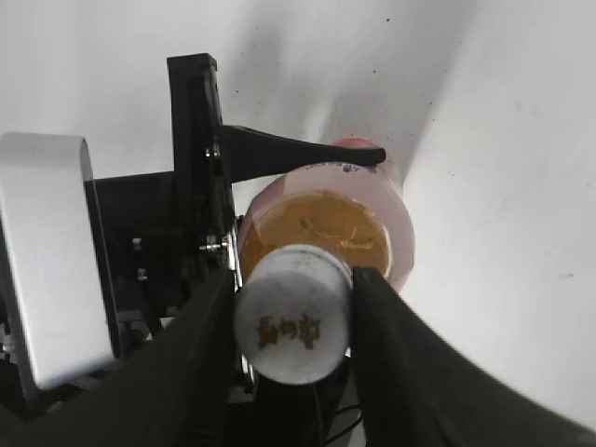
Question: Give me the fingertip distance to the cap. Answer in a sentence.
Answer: The distance from the fingertips to the cap is 2.2 cm.

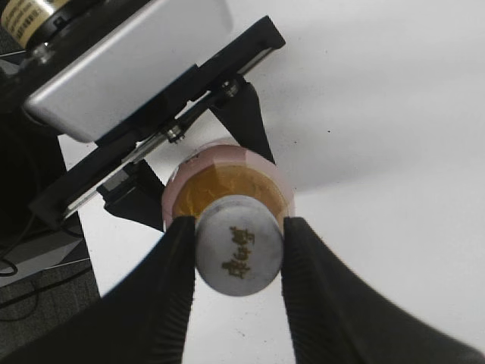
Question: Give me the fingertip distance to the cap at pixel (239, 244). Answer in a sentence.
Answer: The distance from the fingertips to the cap at pixel (239, 244) is 1.4 cm.

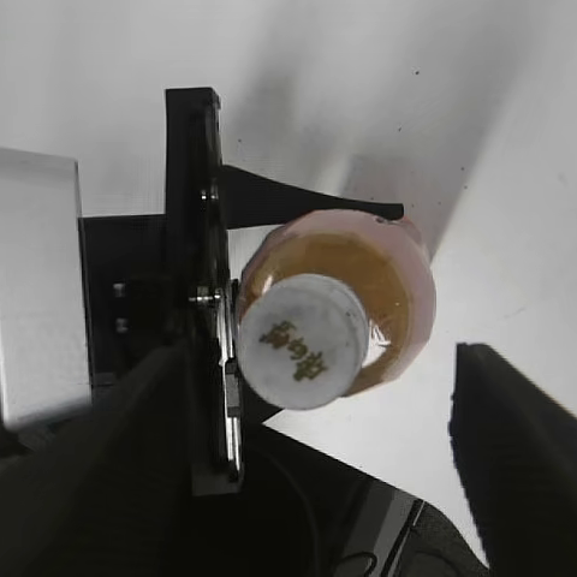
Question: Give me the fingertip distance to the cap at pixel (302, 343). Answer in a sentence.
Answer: The distance from the fingertips to the cap at pixel (302, 343) is 1.1 cm.

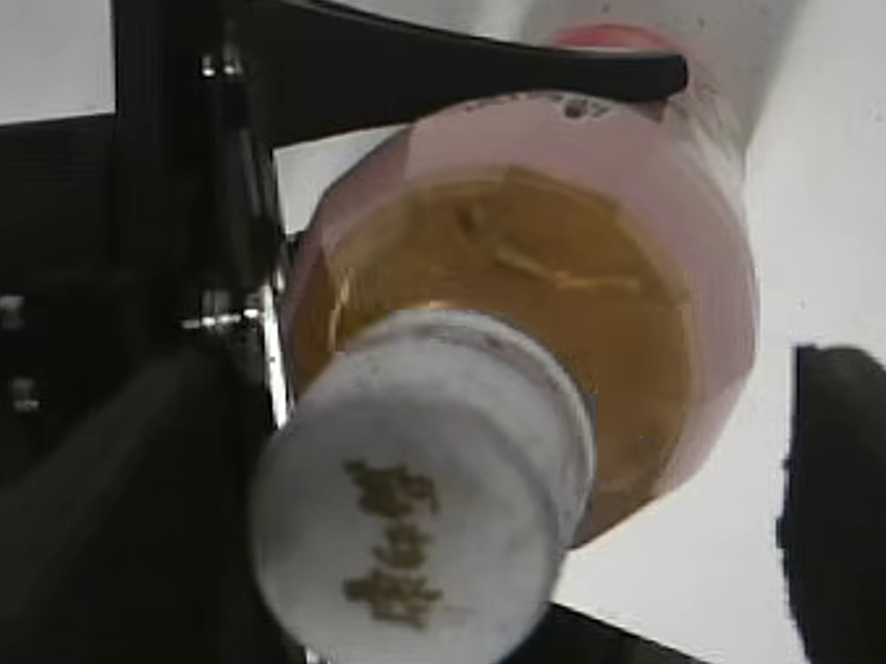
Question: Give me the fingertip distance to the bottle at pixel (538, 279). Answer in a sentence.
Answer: The distance from the fingertips to the bottle at pixel (538, 279) is 2.4 cm.

